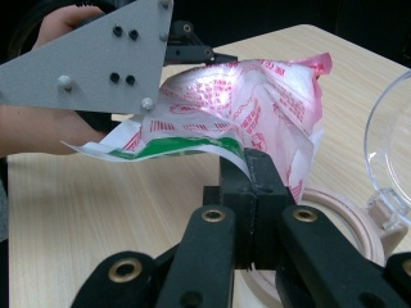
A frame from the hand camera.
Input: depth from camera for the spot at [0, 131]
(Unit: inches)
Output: Approximately 8.8 in
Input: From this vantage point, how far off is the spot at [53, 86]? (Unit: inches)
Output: Approximately 4.6 in
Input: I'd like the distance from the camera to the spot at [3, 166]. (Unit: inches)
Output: Approximately 14.8 in
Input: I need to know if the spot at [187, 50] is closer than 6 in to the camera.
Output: No
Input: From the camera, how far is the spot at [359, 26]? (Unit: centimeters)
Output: Approximately 133.8 cm
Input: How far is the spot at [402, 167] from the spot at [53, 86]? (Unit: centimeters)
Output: Approximately 18.0 cm
